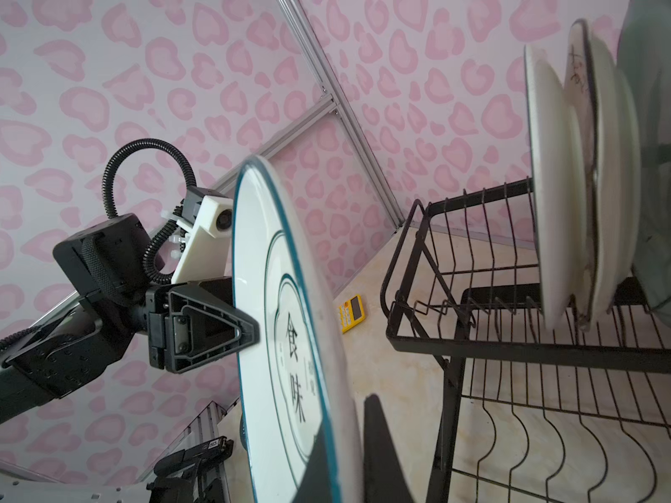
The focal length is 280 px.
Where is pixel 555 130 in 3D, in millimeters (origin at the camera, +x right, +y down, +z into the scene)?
(110, -56, 135)

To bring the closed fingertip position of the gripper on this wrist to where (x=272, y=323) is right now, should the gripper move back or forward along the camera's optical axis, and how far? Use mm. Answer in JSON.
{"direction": "forward", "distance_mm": 81}

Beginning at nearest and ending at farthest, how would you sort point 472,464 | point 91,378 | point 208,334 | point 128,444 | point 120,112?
point 208,334
point 91,378
point 472,464
point 120,112
point 128,444

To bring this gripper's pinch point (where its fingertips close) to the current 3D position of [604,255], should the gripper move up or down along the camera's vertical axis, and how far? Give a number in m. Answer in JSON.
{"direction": "up", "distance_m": 0.050}

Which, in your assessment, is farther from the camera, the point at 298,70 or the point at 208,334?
the point at 298,70

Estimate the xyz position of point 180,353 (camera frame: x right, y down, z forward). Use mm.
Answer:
(-123, 77, 232)

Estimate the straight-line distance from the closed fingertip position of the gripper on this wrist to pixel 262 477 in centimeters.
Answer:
13.5

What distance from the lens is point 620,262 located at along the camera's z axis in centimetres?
14.1

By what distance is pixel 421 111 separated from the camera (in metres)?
0.588

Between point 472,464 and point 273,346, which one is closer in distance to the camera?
point 273,346

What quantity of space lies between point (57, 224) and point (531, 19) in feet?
2.800

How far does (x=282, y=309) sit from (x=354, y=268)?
754 millimetres

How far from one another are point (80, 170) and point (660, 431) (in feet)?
3.074

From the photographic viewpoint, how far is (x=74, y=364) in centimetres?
28.3

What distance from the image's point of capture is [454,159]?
599 millimetres

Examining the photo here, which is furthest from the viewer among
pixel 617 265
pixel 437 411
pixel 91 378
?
pixel 437 411

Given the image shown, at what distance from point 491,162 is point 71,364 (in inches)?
26.31

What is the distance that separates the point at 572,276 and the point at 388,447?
143mm

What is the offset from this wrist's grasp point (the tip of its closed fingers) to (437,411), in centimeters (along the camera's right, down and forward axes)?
(15.7, 18.3, 33.5)

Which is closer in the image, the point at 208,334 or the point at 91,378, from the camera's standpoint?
the point at 208,334

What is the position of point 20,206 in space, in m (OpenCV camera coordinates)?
(-0.570, -0.078, 0.543)

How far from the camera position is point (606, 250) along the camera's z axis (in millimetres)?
129

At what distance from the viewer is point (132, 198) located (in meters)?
0.615

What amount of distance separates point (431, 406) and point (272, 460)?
344 mm

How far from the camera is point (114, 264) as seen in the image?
0.278m

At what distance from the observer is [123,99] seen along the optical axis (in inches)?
22.82

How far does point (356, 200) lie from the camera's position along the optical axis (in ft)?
2.822
